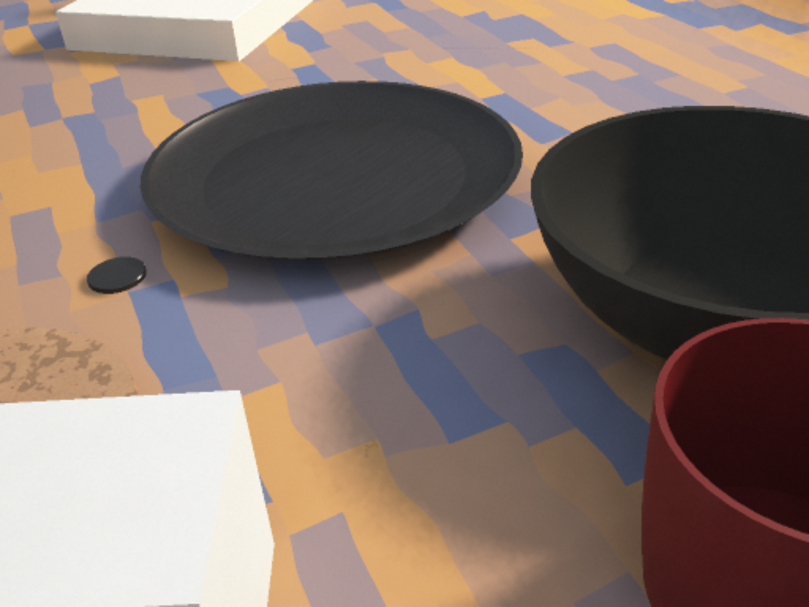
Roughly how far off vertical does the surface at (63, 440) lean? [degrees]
90

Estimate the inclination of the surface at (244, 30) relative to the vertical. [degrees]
0

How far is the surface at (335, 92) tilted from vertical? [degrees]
61

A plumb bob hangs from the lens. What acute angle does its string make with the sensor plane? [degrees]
36

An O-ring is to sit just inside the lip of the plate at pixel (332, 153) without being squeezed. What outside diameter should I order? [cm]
13

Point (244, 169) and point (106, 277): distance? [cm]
8

